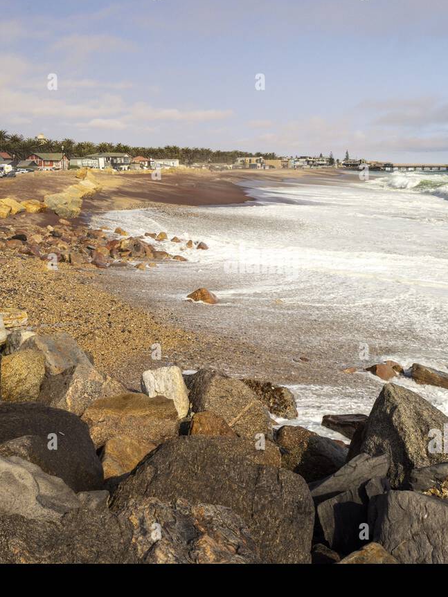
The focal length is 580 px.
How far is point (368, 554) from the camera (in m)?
3.506
